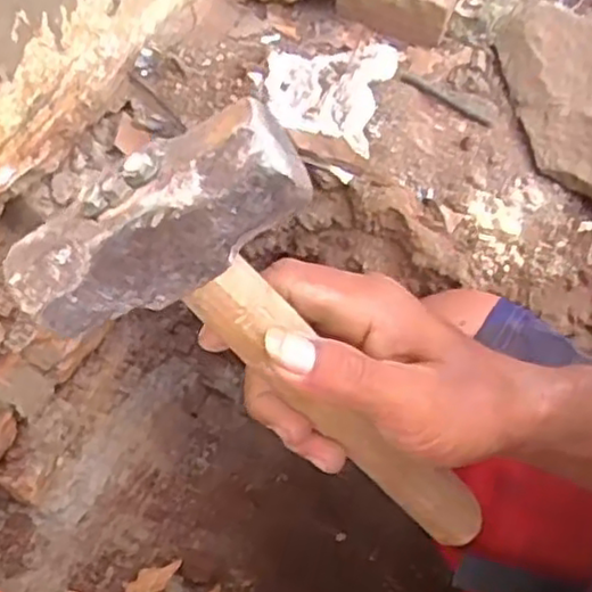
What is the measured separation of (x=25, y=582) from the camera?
79.2cm

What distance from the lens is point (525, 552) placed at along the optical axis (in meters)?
0.514

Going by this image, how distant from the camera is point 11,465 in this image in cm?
75.5

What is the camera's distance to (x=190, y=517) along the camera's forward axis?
0.916 m

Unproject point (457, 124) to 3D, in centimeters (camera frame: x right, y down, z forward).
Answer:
(14.7, -15.6, 71.4)

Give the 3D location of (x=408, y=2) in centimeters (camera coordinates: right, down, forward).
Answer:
(10.6, -27.7, 74.4)

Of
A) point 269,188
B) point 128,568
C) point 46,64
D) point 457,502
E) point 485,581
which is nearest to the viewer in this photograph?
point 269,188

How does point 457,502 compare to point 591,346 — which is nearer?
point 457,502

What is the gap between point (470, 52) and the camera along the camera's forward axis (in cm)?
75.5

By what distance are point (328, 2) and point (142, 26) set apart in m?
0.181

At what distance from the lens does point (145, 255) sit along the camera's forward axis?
0.249 metres

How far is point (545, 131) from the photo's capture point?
701 mm

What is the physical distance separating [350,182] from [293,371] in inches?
14.97

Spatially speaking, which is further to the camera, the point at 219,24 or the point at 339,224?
the point at 219,24

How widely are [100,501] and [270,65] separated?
1.641ft

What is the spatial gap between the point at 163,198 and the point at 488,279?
457mm

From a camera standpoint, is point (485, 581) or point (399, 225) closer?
point (485, 581)

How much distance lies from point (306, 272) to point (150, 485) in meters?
0.658

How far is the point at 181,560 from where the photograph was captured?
2.783 feet

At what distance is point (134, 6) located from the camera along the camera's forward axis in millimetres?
667

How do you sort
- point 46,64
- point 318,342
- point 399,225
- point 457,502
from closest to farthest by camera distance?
point 318,342 → point 457,502 → point 46,64 → point 399,225

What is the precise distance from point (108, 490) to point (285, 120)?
46.4cm

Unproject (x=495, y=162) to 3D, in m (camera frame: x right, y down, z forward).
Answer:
(0.179, -0.119, 0.698)
